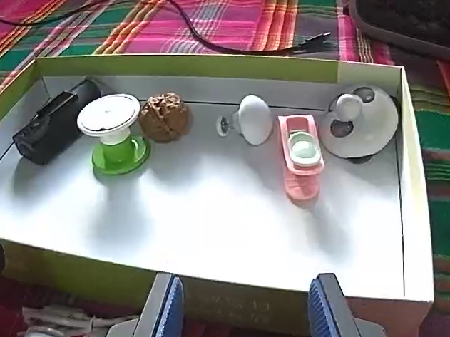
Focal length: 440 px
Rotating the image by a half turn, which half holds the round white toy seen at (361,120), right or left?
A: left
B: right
A: left

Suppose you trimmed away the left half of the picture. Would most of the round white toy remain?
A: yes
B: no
A: yes

